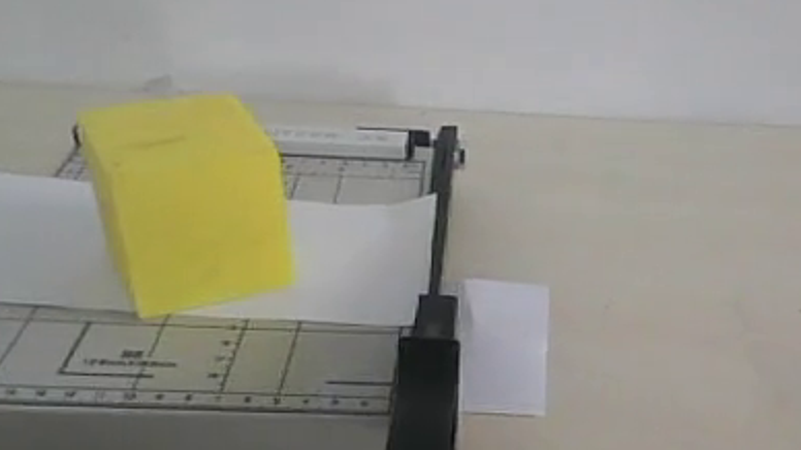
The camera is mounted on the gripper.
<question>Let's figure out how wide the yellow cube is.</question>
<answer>68 millimetres</answer>
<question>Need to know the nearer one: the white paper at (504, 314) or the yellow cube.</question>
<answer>the yellow cube</answer>
